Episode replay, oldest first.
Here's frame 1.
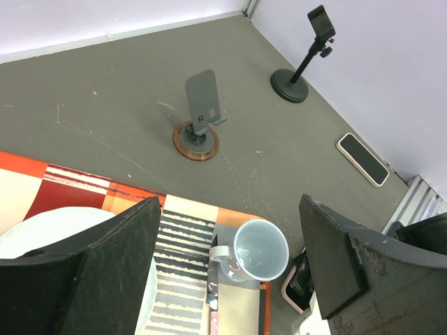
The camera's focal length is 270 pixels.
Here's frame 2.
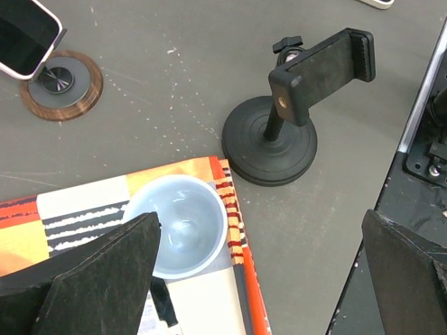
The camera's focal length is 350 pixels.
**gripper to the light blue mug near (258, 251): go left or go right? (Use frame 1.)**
Right

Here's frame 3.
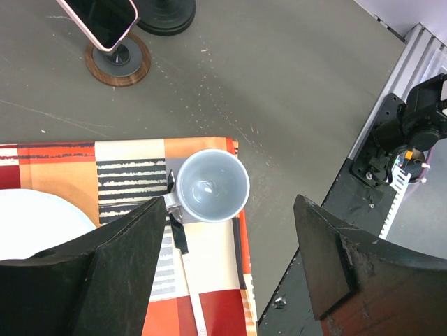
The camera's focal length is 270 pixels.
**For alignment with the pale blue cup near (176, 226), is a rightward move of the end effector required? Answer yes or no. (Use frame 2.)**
No

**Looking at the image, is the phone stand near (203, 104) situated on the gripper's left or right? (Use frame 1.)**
Left

